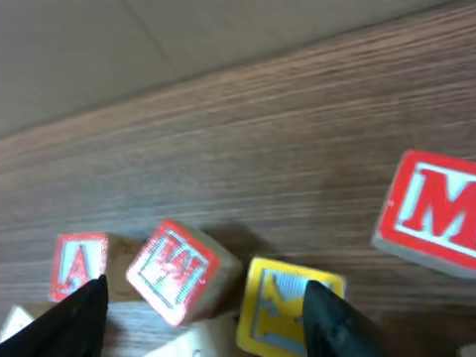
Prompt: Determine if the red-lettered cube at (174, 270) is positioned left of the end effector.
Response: Yes.

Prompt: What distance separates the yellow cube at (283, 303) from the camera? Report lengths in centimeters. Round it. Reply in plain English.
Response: Depth: 11 centimeters.

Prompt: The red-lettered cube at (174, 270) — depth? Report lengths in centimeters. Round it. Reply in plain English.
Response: Approximately 13 centimeters.

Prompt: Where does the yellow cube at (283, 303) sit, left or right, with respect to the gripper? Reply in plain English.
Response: Confirmed: right.

